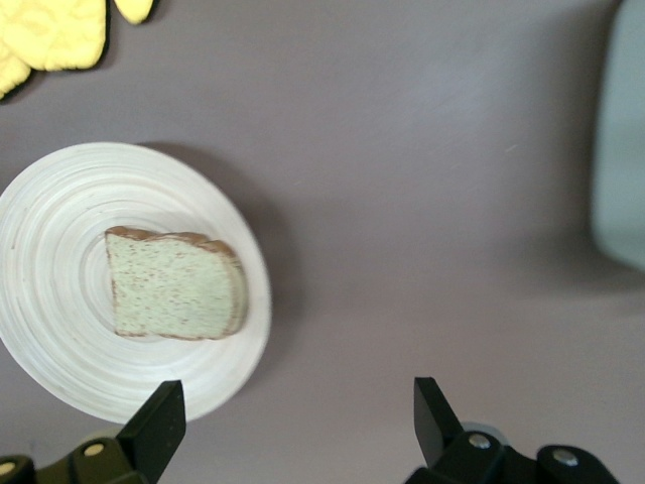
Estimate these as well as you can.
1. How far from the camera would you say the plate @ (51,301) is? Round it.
0.42 metres
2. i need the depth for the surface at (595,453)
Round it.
0.43 metres
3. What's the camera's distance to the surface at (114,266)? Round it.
0.39 metres
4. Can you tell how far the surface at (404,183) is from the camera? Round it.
0.38 metres
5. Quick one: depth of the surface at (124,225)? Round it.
0.40 metres
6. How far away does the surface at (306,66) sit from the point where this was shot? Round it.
0.36 metres
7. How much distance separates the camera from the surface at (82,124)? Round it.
0.39 metres
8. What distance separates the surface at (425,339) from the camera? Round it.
0.42 metres
